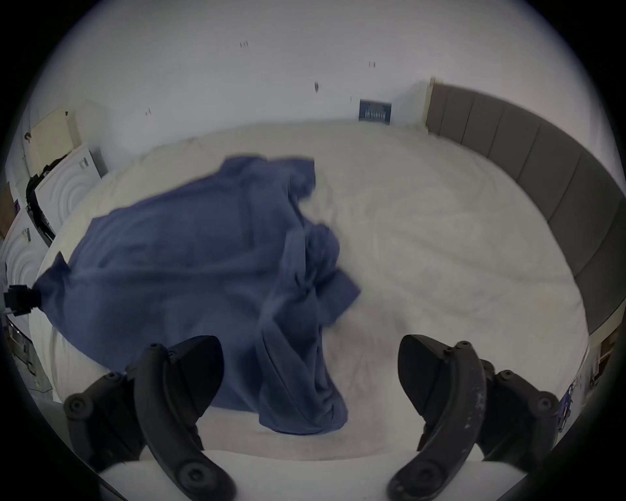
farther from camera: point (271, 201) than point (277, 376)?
Yes.

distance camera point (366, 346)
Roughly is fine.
Around 14 cm.

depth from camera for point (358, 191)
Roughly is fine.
It's 28 cm away.

